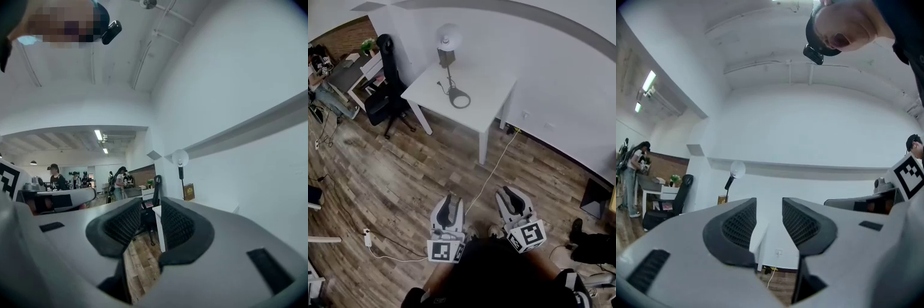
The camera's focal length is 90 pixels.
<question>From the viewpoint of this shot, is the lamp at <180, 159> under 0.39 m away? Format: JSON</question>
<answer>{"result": false}</answer>
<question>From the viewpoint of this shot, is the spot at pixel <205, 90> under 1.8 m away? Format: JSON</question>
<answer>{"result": true}</answer>
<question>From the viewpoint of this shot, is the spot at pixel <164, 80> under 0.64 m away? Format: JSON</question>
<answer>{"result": false}</answer>
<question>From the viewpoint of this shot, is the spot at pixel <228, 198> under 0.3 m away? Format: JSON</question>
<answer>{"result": false}</answer>
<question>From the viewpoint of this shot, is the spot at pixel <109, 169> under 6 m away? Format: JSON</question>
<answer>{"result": true}</answer>
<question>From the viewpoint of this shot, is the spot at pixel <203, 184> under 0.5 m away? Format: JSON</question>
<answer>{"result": false}</answer>
